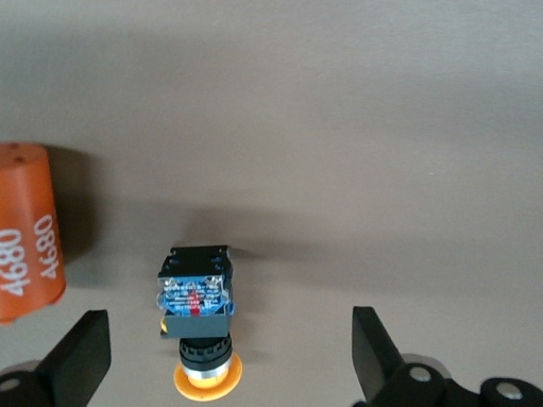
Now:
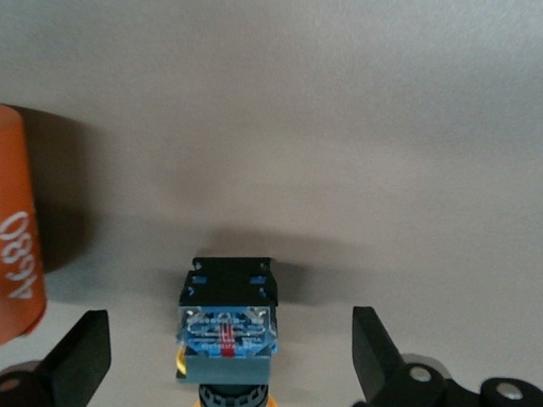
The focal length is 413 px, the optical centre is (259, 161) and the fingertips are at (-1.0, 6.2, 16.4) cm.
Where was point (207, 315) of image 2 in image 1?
[178, 284]
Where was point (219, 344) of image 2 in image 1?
[188, 306]
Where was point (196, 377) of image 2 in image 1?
[174, 333]
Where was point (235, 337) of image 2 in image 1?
[199, 299]
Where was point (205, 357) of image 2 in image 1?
[179, 316]
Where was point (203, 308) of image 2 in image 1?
[175, 278]
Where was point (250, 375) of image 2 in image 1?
[213, 329]
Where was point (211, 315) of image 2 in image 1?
[181, 283]
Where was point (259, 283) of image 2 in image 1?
[216, 261]
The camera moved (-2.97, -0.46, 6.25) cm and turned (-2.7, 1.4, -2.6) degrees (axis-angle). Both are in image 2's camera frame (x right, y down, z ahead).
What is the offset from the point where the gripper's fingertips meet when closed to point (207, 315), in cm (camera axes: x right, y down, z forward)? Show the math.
Match in image 1: (178, 284)
Lens distortion: small
Corrected for the turn = (178, 284) rotated by (2.7, -1.4, 2.6) degrees = (164, 260)
Disparity in y = 260 − 315 = -55 px
Pixels from centre = 260 − 161 = 99 px
Depth = (focal length × move down − pixels from centre × move ahead) ÷ disparity = (413 × (-0.46) − 99 × 6.25) ÷ (-55) = (-189.98 − 618.75) ÷ (-55) = -808.73 ÷ (-55) = 14.7 cm
Right of the camera = (x − centre x) × depth ÷ focal length = (207 − 259) × 14.7 ÷ 413 = -1.9 cm
Down from the camera = (y − centre y) × depth ÷ focal length = (315 − 161) × 14.7 ÷ 413 = 5.5 cm
Offset = (right, down, depth) − fingertips = (-1.9, 5.5, 14.7) − (-1.0, 6.2, 16.4) = (-0.9, -0.7, -1.7) cm
Would the fingertips close on that exact spot? yes
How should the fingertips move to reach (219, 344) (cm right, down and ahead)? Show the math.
Match in image 1: (188, 306)
Lens distortion: small
Corrected for the turn = (188, 306) rotated by (2.7, -1.4, 2.6) degrees = (173, 282)
Disparity in y = 282 − 344 = -62 px
Pixels from centre = 282 − 161 = 121 px
Depth = (focal length × move down − pixels from centre × move ahead) ÷ disparity = (413 × (-0.46) − 121 × 6.25) ÷ (-62) = (-189.98 − 756.25) ÷ (-62) = -946.23 ÷ (-62) = 15.3 cm
Right of the camera = (x − centre x) × depth ÷ focal length = (219 − 259) × 15.3 ÷ 413 = -1.5 cm
Down from the camera = (y − centre y) × depth ÷ focal length = (344 − 161) × 15.3 ÷ 413 = 6.8 cm
Offset = (right, down, depth) − fingertips = (-1.5, 6.8, 15.3) − (-1.0, 6.2, 16.4) = (-0.5, 0.6, -1.1) cm
Would the fingertips close on that exact spot? yes
